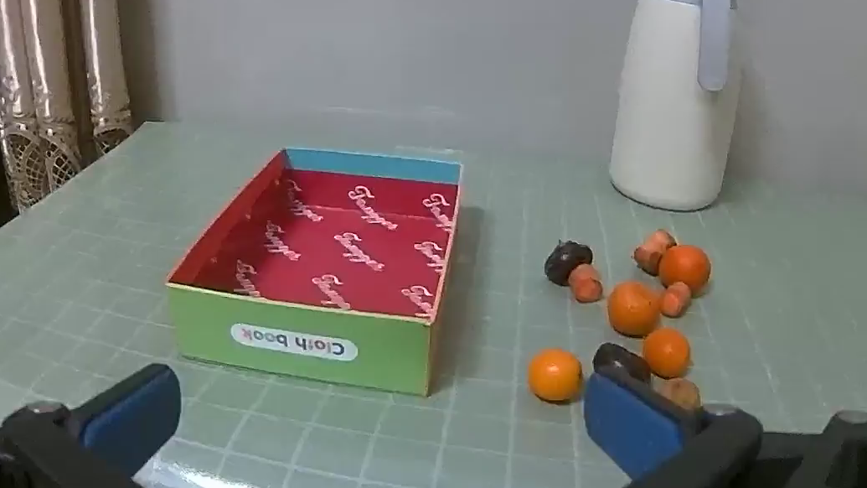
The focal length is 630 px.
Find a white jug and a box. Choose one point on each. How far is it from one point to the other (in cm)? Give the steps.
White jug: pixel (683, 69), depth ≈ 52.4 cm
Box: pixel (319, 273), depth ≈ 48.2 cm
Difference in the image plane ≈ 37.4 cm
Depth difference = 52.4 - 48.2 = 4.2 cm
Straight-line distance = √(difference in the image plane² + depth difference²) = √(37.4² + 4.2²) = 37.6 cm
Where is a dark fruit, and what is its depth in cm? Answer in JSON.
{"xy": [570, 254], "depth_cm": 46.5}
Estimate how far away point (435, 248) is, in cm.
52.2
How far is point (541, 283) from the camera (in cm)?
48.1
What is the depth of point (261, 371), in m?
0.378
